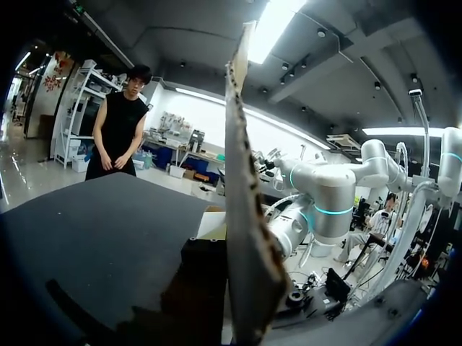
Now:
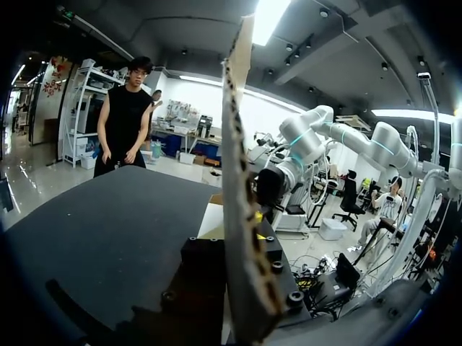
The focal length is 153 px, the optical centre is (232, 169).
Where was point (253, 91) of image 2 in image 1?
[247, 109]
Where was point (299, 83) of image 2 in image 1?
[293, 102]
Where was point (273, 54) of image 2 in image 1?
[269, 73]
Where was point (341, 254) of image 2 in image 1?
[330, 269]
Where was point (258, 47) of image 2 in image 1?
[254, 65]
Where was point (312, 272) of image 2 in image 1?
[300, 287]
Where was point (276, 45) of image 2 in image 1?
[273, 64]
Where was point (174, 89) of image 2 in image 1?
[169, 101]
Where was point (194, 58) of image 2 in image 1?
[191, 72]
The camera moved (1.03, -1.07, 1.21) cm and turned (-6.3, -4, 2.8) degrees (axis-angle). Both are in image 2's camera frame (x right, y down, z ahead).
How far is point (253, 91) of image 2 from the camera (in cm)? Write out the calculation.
Same point in image 1: (247, 109)
Lens distortion: too large to triangulate
Estimated depth ≈ 429.7 cm
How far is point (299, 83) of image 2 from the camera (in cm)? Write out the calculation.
Same point in image 1: (293, 102)
Lens distortion: too large to triangulate
Estimated depth ≈ 400.8 cm
